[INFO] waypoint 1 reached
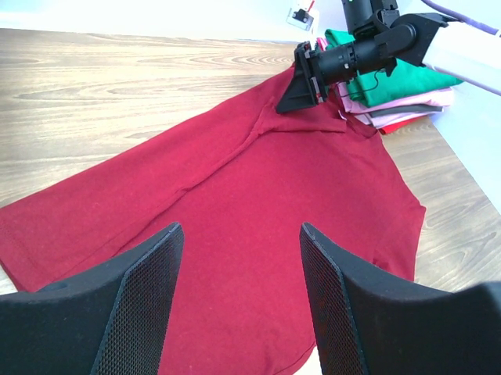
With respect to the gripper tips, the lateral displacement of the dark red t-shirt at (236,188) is 0.02 m left.
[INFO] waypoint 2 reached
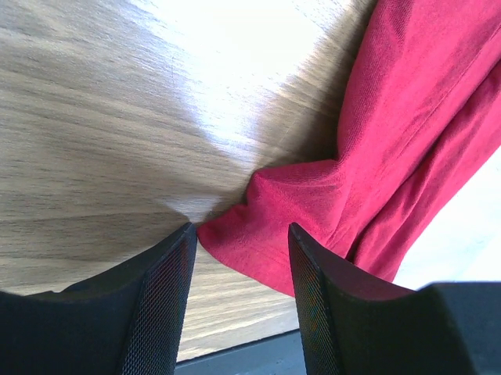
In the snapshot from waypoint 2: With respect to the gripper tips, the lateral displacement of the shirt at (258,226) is 0.01 m right.
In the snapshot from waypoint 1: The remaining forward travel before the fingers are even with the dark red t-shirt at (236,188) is 0.23 m.
